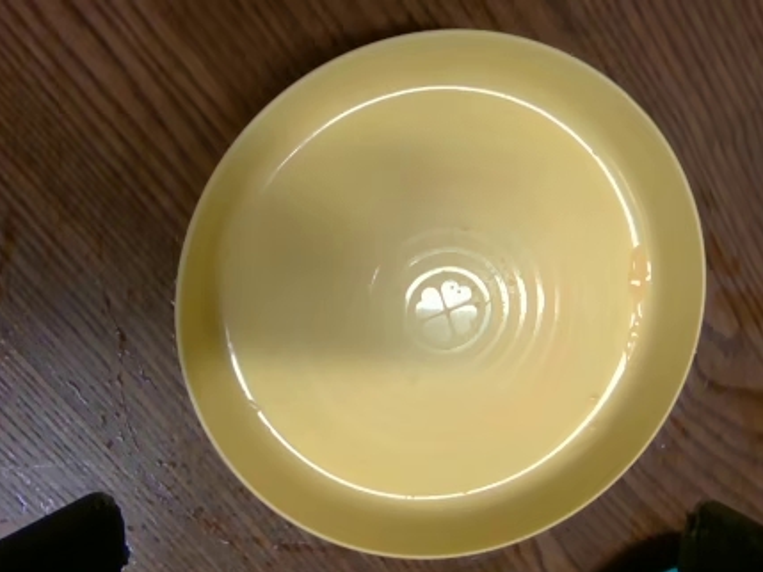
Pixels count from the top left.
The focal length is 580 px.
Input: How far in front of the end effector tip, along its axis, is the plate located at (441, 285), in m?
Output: 0.134 metres
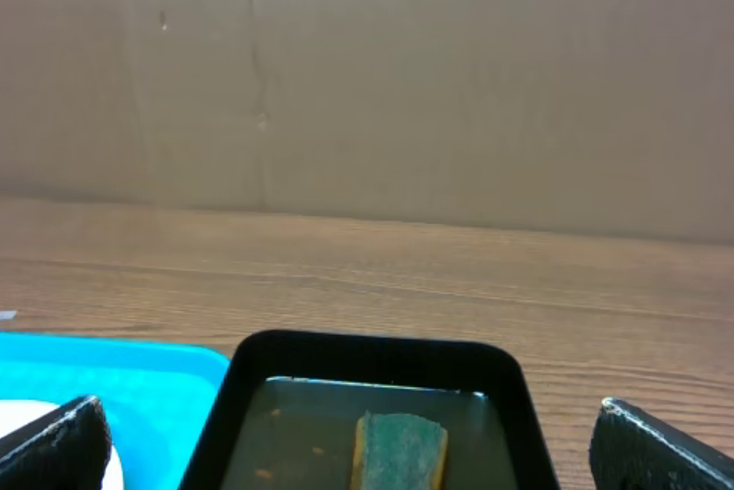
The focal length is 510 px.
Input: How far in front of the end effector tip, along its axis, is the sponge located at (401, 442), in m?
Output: 0.135 metres
